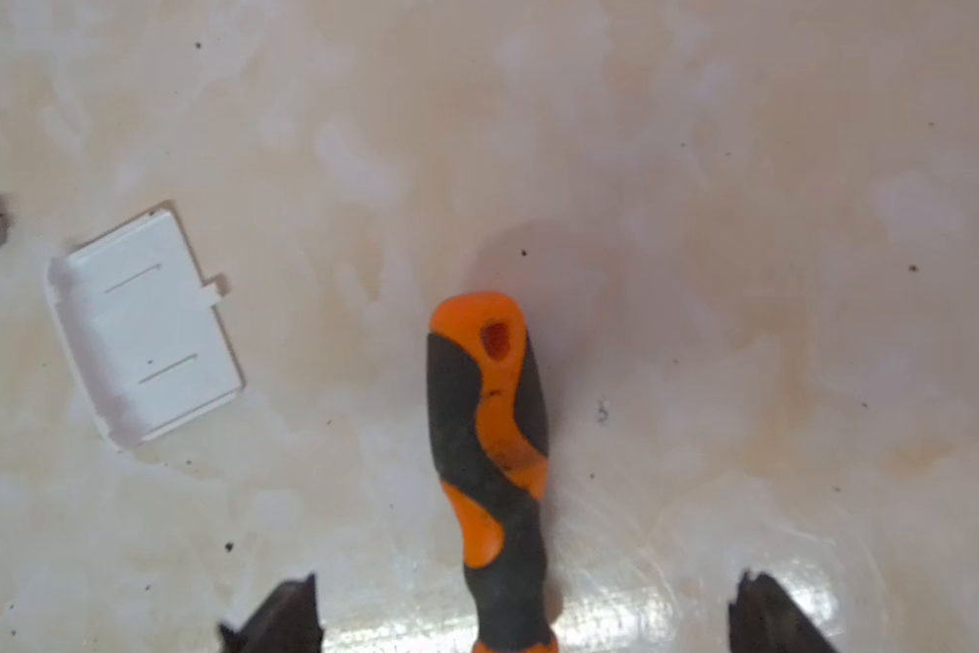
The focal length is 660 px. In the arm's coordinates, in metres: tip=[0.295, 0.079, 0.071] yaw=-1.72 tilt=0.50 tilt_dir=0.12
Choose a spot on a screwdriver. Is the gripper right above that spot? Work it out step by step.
Screwdriver: pixel (480, 360)
Spot straight below the gripper: (540, 498)
Offset right in the picture ≈ -0.011 m
Offset up in the picture ≈ 0.029 m
Picture right, in the arm's axes = (cos(yaw), sin(yaw)) = (cos(-1.72), sin(-1.72)) = (-0.149, -0.989)
Picture up, in the arm's axes = (-sin(yaw), cos(yaw)) = (0.989, -0.149)
Move = offset right × picture right + offset up × picture up = -0.011 × (-0.149, -0.989) + 0.029 × (0.989, -0.149) = (0.030, 0.007) m
Goal = tip + move = (0.295, 0.079) + (0.030, 0.007) = (0.325, 0.086) m
Distance to move = √(0.030² + 0.007²) = 0.031 m
Lined up (within 0.02 m)? 0.031 ≥ 0.02, so no
